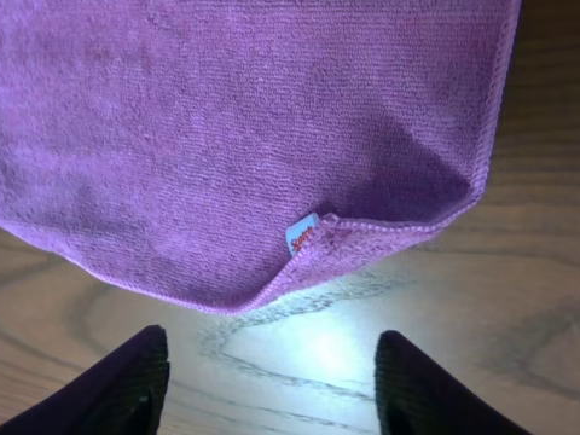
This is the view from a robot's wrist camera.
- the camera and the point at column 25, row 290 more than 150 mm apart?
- yep
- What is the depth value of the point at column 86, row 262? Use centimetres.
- The point at column 86, row 262 has a depth from the camera of 20.4 cm.
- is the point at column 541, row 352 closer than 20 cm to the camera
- yep
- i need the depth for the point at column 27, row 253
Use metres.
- In this image, the depth of the point at column 27, row 253 is roughly 0.234 m.
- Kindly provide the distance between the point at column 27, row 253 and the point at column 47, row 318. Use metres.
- The actual distance between the point at column 27, row 253 and the point at column 47, row 318 is close to 0.044 m.
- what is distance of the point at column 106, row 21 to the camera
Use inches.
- The point at column 106, row 21 is at a depth of 7.0 in.
